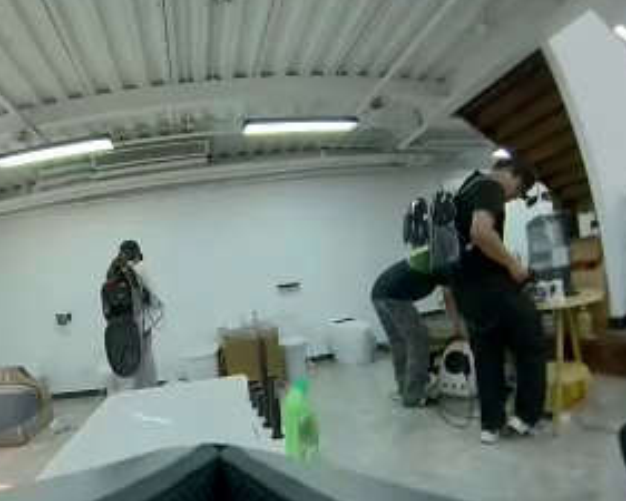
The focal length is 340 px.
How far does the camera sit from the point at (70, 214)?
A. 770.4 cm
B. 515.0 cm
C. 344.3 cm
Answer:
C
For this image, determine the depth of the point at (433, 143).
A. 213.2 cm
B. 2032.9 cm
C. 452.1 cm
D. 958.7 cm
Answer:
C
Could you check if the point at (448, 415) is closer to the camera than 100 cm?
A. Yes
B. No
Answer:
B
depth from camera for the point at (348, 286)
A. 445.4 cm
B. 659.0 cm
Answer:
A
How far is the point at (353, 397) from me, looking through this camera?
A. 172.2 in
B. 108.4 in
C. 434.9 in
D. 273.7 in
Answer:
B
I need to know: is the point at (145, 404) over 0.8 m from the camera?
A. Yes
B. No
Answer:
A
